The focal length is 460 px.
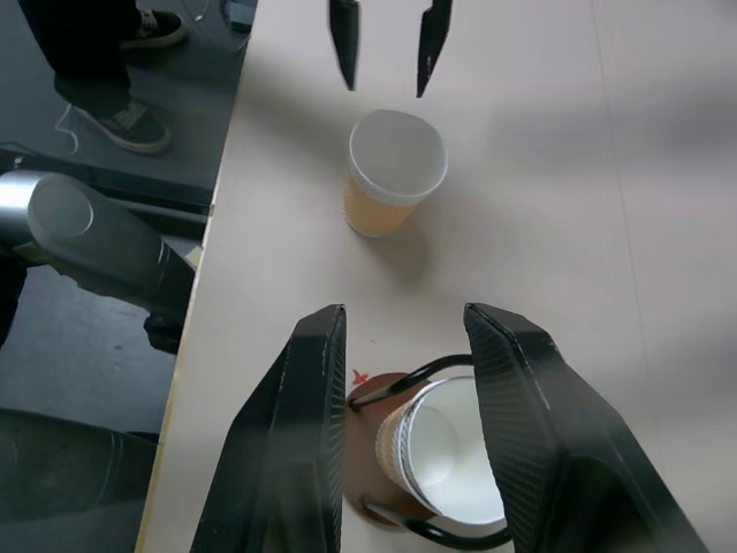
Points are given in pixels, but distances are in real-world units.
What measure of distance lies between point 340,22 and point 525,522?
0.899ft

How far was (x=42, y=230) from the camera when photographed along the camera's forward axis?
37.8 centimetres

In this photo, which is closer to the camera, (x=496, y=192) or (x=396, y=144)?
(x=396, y=144)

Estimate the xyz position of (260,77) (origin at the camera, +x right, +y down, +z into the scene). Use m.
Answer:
(-0.092, -0.179, 0.407)

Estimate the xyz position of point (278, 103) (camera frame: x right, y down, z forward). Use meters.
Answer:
(-0.075, -0.154, 0.402)

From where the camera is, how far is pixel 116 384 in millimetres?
977

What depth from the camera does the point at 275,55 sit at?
420mm

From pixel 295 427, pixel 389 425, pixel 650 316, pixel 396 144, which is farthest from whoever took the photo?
pixel 650 316

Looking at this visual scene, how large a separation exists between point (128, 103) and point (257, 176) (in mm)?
920

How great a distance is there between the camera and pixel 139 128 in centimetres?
111.7

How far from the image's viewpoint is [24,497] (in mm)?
403

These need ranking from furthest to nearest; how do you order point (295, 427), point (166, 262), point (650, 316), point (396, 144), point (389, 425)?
point (166, 262) → point (650, 316) → point (396, 144) → point (389, 425) → point (295, 427)

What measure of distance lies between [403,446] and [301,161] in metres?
0.25

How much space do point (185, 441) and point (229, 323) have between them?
0.09 m

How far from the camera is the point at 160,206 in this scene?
1.02 m

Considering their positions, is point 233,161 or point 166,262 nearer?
point 233,161

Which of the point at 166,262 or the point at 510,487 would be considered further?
the point at 166,262

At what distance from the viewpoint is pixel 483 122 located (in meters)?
0.45

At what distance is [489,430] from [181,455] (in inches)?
10.71

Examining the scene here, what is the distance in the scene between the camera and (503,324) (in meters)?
0.08

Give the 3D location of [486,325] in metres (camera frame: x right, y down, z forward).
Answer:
(0.024, 0.009, 0.088)

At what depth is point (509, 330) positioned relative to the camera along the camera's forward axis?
8.1cm
